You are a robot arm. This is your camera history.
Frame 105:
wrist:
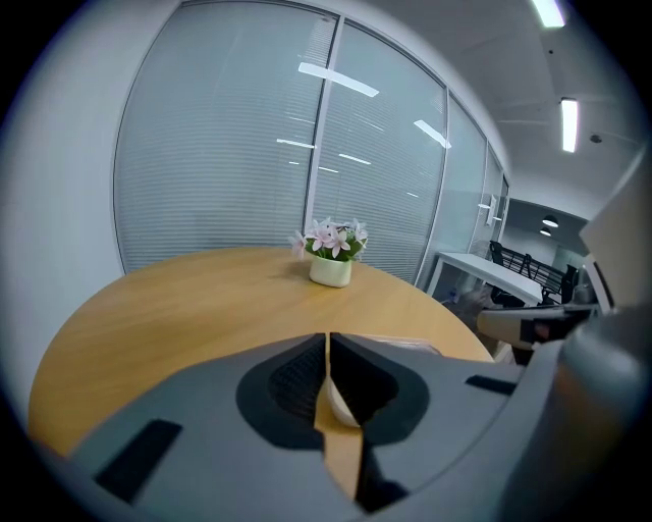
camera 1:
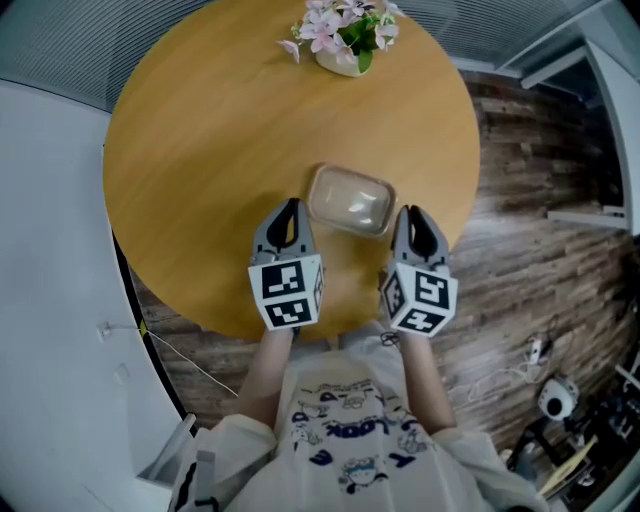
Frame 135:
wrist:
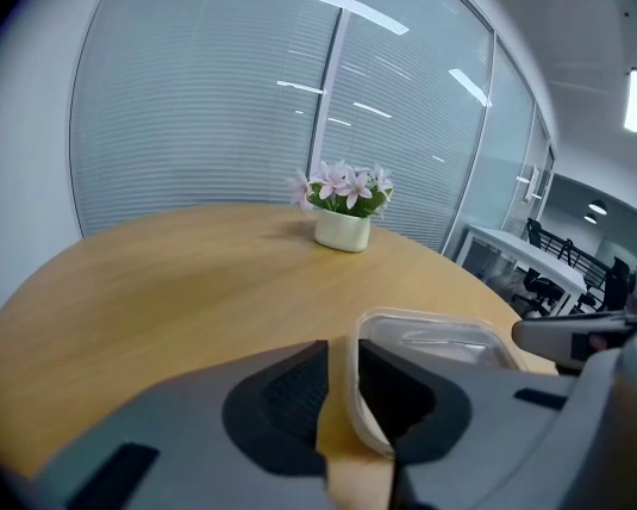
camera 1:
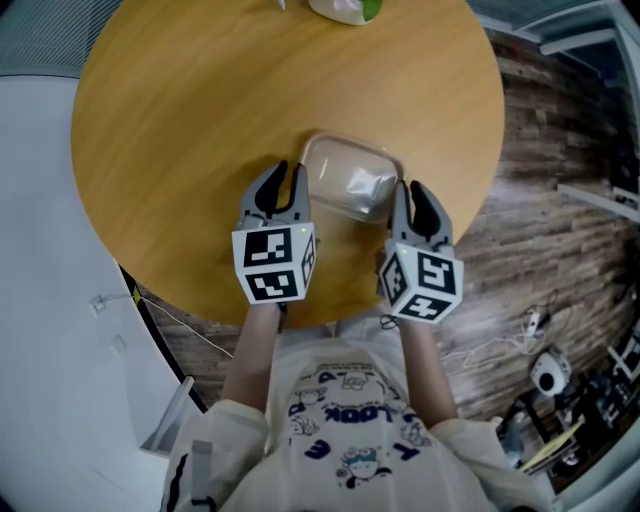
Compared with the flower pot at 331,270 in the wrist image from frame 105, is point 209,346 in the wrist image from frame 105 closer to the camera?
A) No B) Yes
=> B
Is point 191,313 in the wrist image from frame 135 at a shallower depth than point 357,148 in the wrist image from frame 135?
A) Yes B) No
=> A
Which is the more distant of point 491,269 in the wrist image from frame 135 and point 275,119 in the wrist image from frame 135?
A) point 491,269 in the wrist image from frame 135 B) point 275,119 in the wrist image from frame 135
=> A
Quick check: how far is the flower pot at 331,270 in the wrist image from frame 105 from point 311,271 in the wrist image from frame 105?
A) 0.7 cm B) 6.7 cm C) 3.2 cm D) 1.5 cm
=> B
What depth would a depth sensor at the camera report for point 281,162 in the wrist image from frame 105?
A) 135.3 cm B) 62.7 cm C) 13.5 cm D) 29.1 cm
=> B
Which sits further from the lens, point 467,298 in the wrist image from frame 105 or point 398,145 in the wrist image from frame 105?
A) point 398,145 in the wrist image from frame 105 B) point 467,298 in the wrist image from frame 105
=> B
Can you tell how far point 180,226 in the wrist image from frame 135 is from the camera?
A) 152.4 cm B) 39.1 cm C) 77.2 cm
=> B
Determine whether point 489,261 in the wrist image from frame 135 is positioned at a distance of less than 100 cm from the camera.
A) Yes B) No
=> B
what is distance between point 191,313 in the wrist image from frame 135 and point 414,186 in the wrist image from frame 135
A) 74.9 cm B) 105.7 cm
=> B
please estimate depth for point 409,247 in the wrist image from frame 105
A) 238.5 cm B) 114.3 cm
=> B
